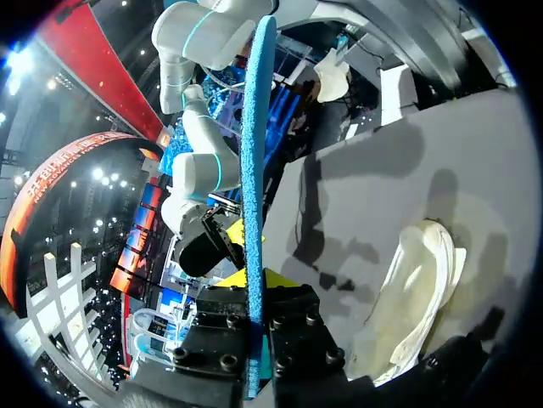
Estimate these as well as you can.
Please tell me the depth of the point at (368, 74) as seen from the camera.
0.74 m
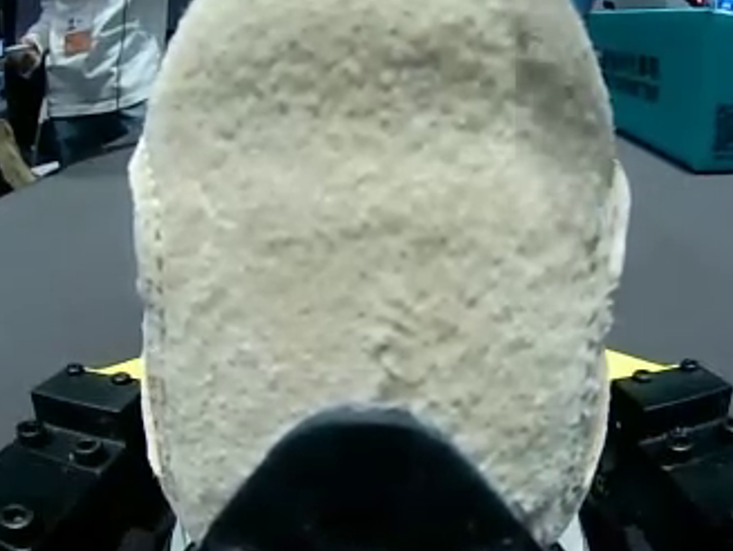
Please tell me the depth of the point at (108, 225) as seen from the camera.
0.29 m
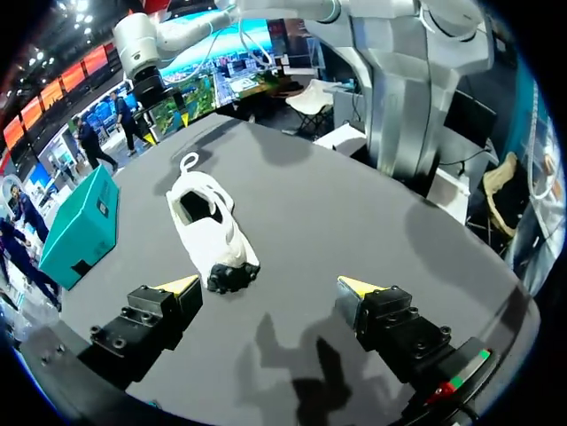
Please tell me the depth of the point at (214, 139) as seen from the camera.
0.64 m
